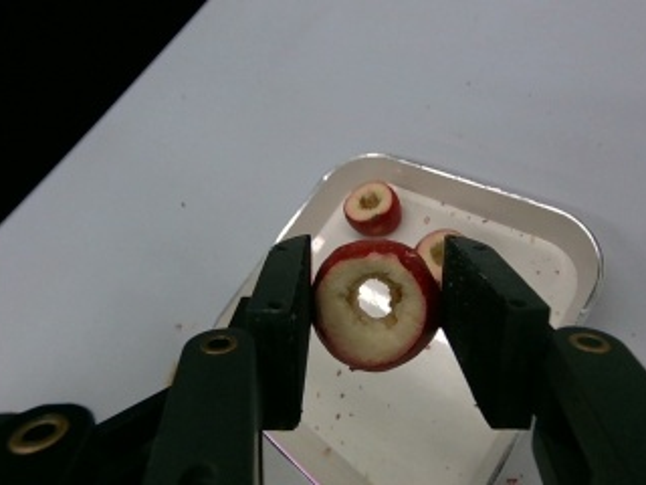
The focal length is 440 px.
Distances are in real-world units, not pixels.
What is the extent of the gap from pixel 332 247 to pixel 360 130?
3.52 inches

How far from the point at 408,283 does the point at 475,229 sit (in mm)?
147

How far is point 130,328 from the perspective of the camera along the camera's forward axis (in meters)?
0.293

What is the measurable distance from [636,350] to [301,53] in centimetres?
31.6

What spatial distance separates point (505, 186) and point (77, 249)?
33.1 cm

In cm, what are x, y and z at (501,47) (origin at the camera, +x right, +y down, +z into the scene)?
(11.2, -12.2, 27.0)

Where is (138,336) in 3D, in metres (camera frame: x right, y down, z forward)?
(-0.118, 0.060, 0.286)

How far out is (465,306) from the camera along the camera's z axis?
0.277 feet

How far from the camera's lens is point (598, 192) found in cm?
19.8

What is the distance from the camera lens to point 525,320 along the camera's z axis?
6.7 centimetres

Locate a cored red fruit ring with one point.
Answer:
[350, 328]

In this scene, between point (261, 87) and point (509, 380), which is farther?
point (261, 87)

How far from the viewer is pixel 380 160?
0.803ft

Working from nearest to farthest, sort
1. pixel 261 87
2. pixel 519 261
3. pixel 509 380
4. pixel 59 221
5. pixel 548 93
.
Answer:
pixel 509 380, pixel 519 261, pixel 548 93, pixel 261 87, pixel 59 221

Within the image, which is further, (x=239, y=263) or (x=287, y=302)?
(x=239, y=263)

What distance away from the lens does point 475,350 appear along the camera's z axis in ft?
0.260

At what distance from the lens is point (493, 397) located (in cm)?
7.3

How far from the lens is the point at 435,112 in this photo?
268mm

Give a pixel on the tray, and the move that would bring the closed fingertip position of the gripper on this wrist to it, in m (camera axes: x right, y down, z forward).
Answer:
[576,237], offset (0.093, -0.009, 0.067)
